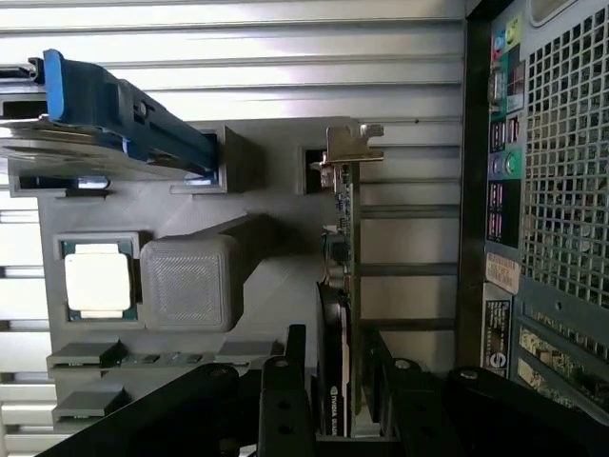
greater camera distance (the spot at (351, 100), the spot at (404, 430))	spot at (351, 100)
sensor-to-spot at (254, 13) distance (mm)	243
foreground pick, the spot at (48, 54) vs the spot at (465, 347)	spot at (48, 54)
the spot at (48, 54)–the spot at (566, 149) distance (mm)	185
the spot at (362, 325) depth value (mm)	261
